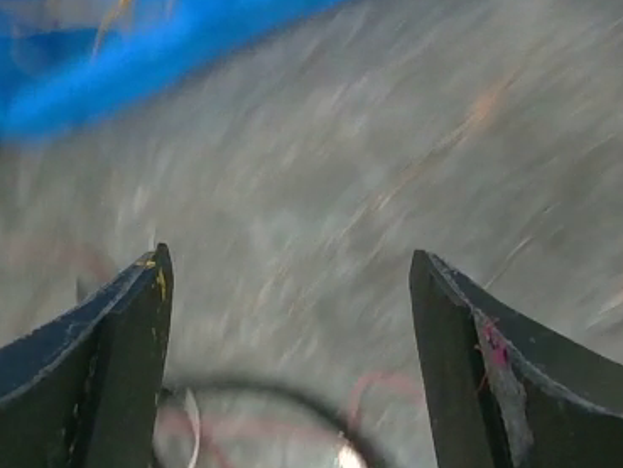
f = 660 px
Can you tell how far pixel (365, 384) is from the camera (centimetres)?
It's roughly 31.4 centimetres from the lens.
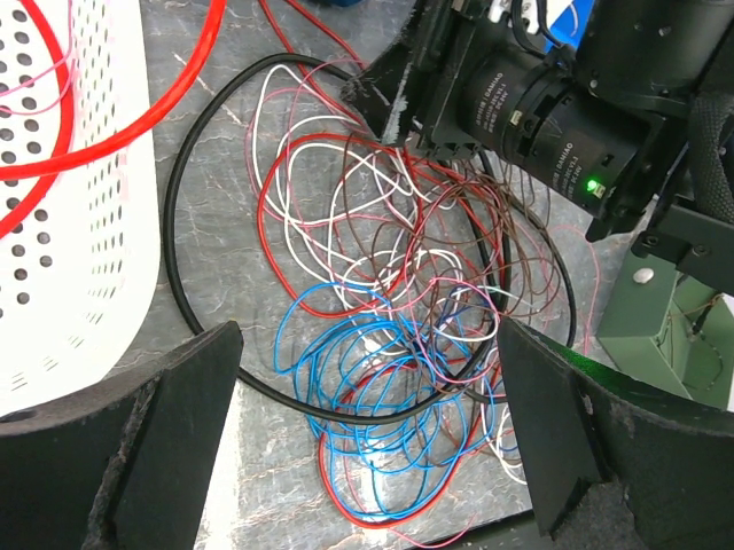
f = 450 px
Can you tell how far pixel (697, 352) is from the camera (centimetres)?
It's roughly 62.5 centimetres from the lens.
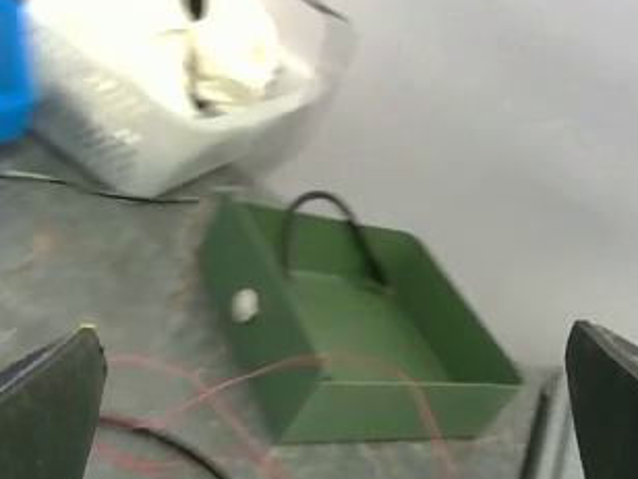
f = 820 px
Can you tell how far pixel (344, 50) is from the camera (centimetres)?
It's roughly 76.7 centimetres from the lens.
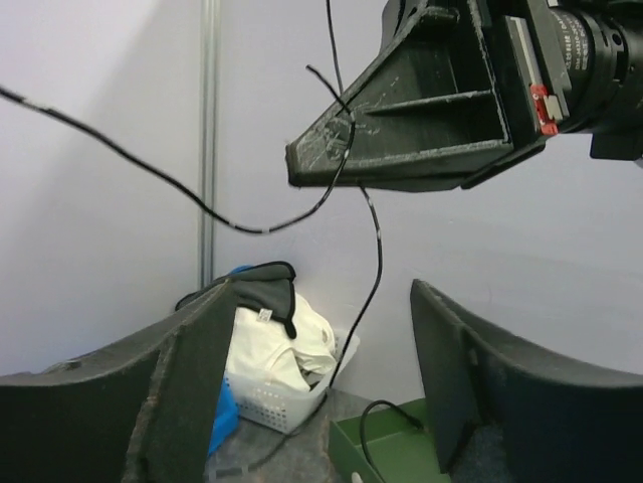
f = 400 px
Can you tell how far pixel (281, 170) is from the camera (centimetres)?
It's roughly 82.2 centimetres from the lens.
